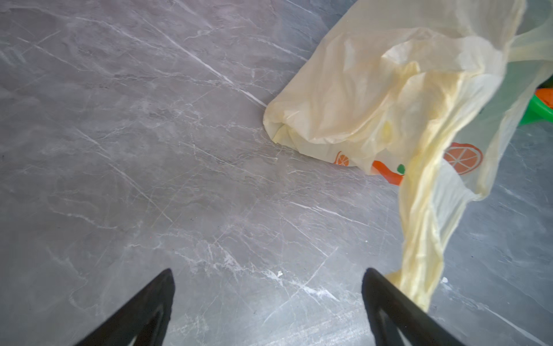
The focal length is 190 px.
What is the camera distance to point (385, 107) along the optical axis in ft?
0.485

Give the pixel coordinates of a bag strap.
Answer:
(419, 254)

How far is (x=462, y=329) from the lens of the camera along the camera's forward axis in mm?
271

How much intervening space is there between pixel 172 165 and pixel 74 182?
12.2 centimetres

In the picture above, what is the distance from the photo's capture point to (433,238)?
0.402 ft

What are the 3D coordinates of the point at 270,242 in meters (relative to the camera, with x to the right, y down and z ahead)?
(0.001, 0.095, 0.269)

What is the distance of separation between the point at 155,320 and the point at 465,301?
1.340 feet

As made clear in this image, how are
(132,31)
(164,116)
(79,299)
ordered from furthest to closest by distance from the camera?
(132,31), (164,116), (79,299)

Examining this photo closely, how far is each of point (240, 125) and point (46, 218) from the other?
0.889 feet

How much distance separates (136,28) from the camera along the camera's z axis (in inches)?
13.36

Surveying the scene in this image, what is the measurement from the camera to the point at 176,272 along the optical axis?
244 mm

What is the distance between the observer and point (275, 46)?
0.371m

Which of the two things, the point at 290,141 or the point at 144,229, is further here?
the point at 290,141

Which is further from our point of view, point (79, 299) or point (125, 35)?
point (125, 35)

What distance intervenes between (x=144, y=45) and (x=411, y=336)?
0.449 m

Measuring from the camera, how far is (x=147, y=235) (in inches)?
9.86

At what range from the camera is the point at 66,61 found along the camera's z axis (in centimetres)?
30.4

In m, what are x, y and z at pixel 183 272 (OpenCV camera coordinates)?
(-0.109, 0.122, 0.244)
